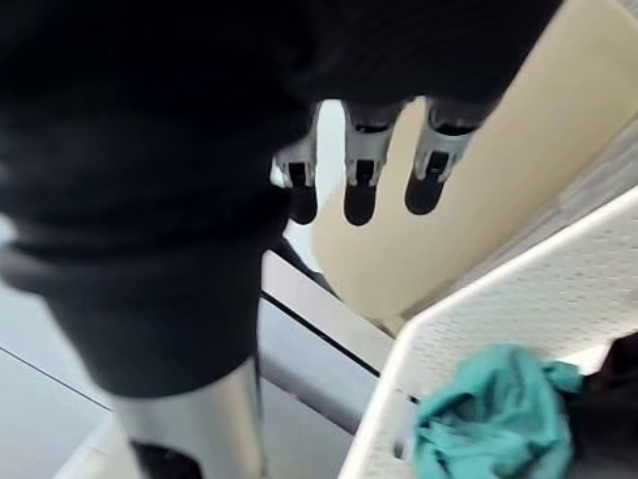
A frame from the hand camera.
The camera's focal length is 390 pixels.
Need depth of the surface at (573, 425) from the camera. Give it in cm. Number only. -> 31.6
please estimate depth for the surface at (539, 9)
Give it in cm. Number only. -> 5.4
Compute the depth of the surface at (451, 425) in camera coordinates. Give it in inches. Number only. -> 14.0
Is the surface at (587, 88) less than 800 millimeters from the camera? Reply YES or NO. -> YES
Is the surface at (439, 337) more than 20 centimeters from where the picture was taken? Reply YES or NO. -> YES
